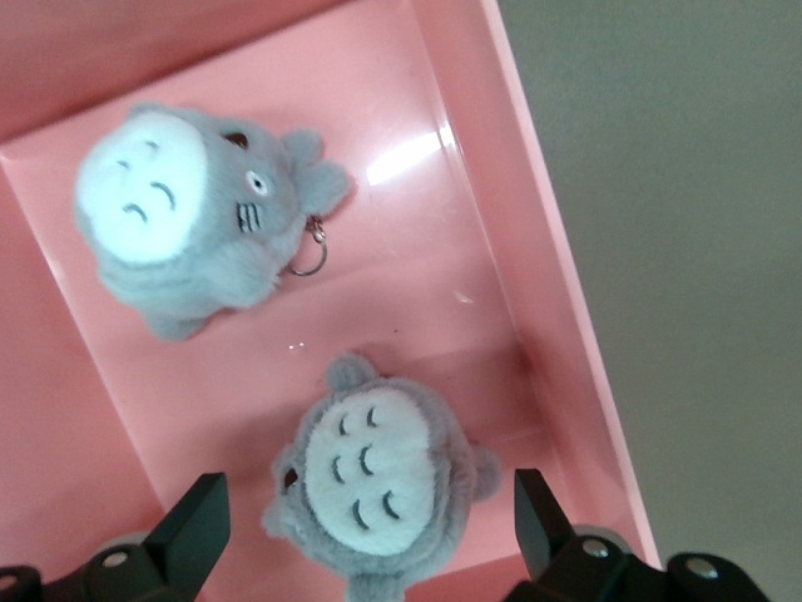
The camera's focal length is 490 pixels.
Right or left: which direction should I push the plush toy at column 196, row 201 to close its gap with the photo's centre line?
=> Right.
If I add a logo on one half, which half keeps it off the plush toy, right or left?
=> Right.
